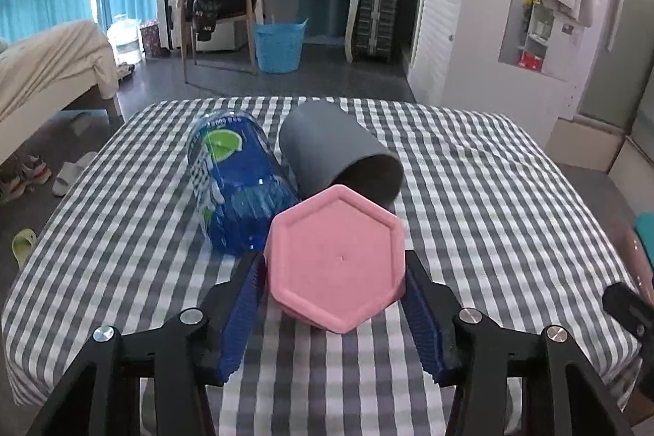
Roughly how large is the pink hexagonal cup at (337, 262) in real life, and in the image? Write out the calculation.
Actual size ≈ 4.7 cm
Opposite edges: (305, 200), (368, 319)
Apparent size = √((368 - 305)² + (319 - 200)²) = 135 px
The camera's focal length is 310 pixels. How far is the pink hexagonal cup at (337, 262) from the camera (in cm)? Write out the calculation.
Distance = focal length · actual size / apparent size = 310 · 4.7 / 135 = 10.8 cm
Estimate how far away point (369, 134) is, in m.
0.230
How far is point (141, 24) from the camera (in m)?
2.258
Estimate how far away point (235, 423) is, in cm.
12.0
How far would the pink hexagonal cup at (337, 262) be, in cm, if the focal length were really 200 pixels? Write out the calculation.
Distance = focal length · actual size / apparent size = 200 · 4.7 / 135 = 7.0 cm
